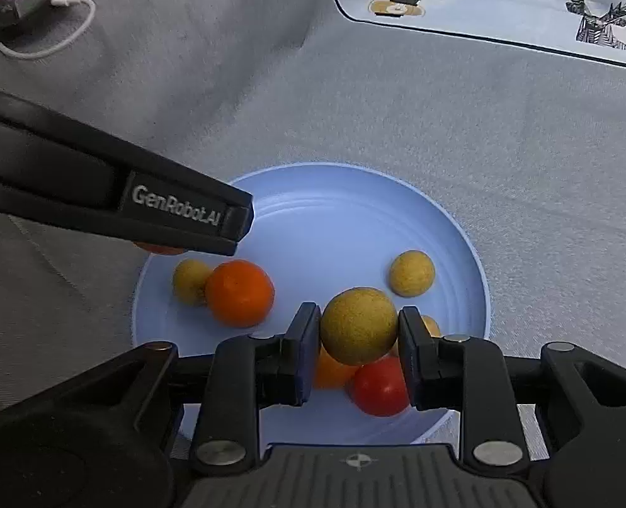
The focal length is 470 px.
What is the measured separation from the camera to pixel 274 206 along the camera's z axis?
30.8 cm

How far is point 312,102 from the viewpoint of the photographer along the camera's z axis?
387 mm

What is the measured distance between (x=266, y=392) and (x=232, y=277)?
0.16 metres

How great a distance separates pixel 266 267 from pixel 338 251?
0.04m

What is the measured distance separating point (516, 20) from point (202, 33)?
0.35 m

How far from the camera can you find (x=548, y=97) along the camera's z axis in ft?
1.20

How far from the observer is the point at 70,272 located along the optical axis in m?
0.26

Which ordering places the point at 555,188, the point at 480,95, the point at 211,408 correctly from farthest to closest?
the point at 480,95 > the point at 555,188 > the point at 211,408

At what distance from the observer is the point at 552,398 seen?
78mm

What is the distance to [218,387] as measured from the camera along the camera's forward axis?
7.9 cm

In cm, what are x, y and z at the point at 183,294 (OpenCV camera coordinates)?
(-7.6, 2.5, 26.8)

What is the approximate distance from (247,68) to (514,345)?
29.5 centimetres

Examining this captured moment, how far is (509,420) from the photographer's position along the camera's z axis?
6.5 cm

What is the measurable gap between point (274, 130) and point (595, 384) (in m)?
0.33

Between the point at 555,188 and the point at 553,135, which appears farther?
the point at 553,135

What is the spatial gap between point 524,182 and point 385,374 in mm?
190

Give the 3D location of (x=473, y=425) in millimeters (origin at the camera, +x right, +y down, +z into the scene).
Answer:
(24, 27, 65)

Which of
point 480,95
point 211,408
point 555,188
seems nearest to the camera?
point 211,408

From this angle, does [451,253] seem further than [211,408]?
Yes

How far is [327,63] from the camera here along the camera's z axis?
421 mm

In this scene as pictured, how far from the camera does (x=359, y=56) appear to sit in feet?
1.39

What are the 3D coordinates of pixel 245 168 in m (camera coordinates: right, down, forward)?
(-0.050, -0.062, 0.341)

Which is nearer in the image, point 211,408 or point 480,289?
point 211,408
